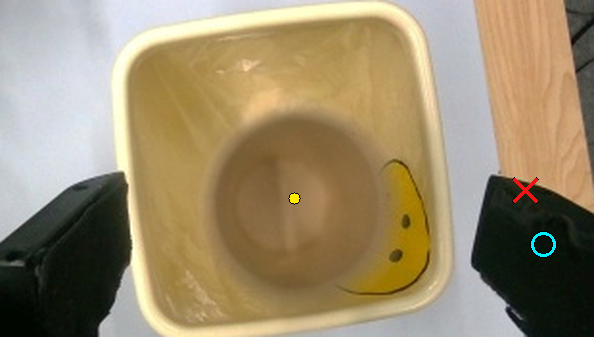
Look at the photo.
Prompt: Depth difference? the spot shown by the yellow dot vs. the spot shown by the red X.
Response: 10.1 inches farther.

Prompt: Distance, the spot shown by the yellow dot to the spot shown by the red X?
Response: 10.3 inches or so.

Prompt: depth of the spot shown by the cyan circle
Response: Close to 3.0 inches.

